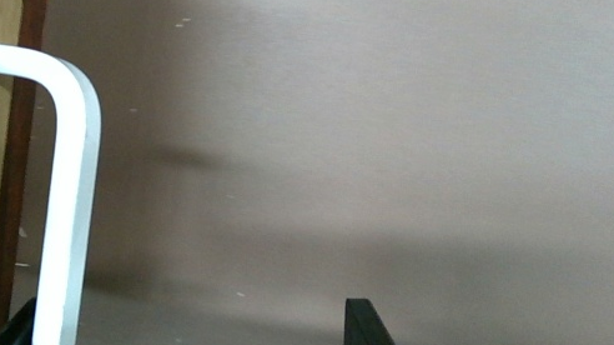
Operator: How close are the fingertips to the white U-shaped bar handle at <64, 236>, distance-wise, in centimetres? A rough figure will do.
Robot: 7 cm.
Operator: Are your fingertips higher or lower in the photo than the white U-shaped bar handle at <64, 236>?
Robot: Lower.
